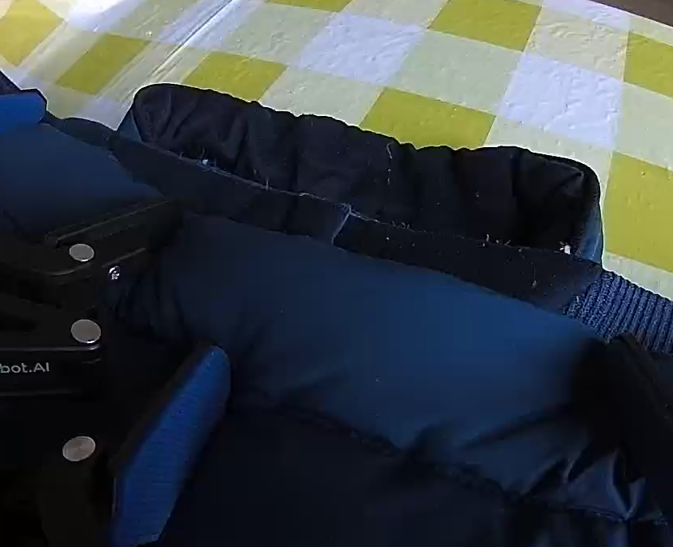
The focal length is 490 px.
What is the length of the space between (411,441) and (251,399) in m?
0.039

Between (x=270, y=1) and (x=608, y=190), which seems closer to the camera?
(x=608, y=190)

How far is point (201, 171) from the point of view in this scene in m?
0.167

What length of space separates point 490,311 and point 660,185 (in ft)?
0.443

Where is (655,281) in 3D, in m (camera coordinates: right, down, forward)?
(0.120, 0.006, 0.160)

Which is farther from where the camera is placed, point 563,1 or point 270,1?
point 270,1

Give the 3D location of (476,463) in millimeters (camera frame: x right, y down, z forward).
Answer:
(29, 43, 100)

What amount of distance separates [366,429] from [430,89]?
0.176 m

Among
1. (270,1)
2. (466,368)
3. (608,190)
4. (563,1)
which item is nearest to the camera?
(466,368)

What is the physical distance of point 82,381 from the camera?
0.102 meters

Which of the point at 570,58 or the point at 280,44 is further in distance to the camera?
the point at 280,44

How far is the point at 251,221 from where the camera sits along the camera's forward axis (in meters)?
0.154

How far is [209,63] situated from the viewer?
0.261 m

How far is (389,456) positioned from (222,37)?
26.2 cm

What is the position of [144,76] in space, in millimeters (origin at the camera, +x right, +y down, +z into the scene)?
(-121, -114, 266)

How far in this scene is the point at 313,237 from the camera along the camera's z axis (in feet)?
0.470

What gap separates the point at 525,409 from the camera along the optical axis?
0.101 meters

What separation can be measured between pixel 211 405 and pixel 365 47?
21.3 centimetres

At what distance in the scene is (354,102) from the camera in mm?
227

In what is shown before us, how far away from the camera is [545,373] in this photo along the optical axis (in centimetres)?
10.3

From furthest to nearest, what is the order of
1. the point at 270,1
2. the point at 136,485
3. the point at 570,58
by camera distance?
the point at 270,1
the point at 570,58
the point at 136,485

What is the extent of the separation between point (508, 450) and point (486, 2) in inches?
10.48

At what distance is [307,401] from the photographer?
0.110m
